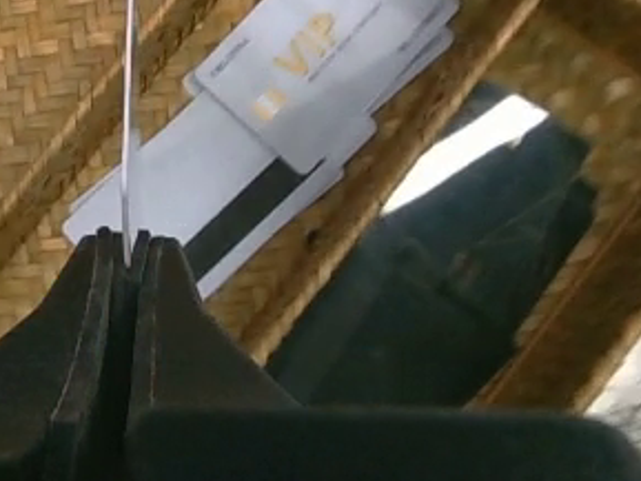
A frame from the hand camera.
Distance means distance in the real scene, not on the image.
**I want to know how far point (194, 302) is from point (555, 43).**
The distance is about 24.7 cm.

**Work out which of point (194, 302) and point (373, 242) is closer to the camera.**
Closer: point (194, 302)

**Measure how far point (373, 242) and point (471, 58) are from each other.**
My estimate is 7.6 cm.

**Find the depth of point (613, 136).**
32.7 cm or so.

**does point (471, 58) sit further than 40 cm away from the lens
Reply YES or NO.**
NO

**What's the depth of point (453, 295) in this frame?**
The depth is 31.8 cm.

